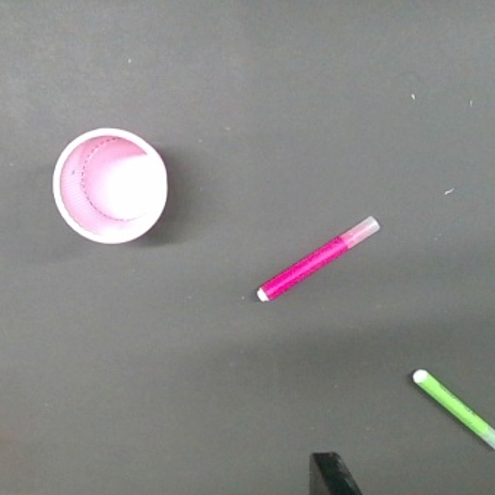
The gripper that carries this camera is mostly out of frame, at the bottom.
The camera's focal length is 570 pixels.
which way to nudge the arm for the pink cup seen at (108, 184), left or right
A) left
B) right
A)
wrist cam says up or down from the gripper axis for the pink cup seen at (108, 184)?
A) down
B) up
B)
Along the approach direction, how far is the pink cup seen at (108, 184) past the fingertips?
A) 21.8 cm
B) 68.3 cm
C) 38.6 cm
C)
